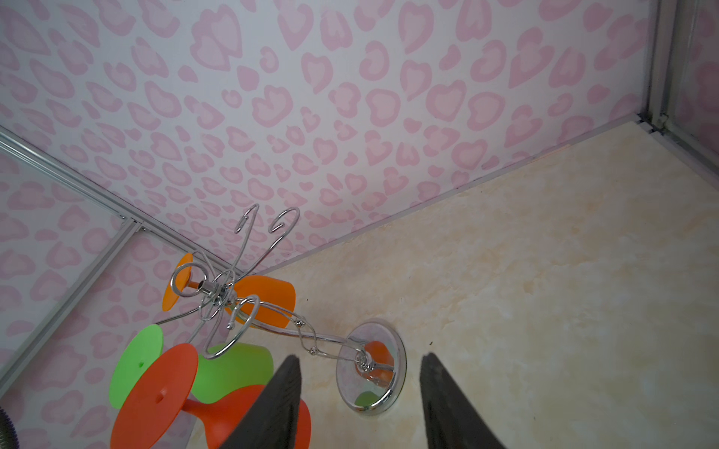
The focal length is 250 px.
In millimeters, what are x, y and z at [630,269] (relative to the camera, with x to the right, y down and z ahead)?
(365, 54, 335)

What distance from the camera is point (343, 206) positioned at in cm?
70.0

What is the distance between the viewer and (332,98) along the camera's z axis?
19.64 inches

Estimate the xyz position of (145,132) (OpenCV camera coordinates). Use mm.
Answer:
(-500, -207, 593)

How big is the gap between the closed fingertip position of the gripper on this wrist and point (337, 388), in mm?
471

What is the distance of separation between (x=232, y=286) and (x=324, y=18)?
1.358ft

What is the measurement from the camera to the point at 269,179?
2.154 feet

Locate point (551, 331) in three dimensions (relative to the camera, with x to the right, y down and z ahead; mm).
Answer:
(269, 136, 347)

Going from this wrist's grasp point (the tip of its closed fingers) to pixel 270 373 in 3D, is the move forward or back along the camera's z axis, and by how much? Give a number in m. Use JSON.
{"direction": "forward", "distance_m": 0.275}

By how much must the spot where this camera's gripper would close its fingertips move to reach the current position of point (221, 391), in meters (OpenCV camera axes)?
(-0.172, 0.146, 0.225)

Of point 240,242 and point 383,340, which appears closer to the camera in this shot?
point 383,340

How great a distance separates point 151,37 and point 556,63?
71.3 cm

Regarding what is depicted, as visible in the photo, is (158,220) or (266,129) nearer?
(266,129)

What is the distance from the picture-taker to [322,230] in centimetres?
77.8

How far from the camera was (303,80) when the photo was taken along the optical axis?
0.48 meters

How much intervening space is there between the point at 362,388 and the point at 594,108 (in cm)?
64.1

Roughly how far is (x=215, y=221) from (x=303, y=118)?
473 millimetres

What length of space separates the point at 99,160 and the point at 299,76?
606mm

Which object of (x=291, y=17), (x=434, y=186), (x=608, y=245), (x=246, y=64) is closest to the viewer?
(x=608, y=245)

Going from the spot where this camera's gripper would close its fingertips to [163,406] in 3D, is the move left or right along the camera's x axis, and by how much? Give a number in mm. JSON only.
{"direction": "left", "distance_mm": 147}

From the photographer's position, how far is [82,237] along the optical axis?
0.68 meters

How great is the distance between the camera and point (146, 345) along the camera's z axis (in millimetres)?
278

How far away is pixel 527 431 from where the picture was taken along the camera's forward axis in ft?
1.01

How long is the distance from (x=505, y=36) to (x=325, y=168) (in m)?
0.41

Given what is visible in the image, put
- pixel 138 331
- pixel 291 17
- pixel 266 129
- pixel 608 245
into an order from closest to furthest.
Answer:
1. pixel 608 245
2. pixel 291 17
3. pixel 266 129
4. pixel 138 331

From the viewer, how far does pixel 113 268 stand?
2.348 feet

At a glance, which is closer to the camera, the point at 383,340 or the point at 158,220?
the point at 383,340
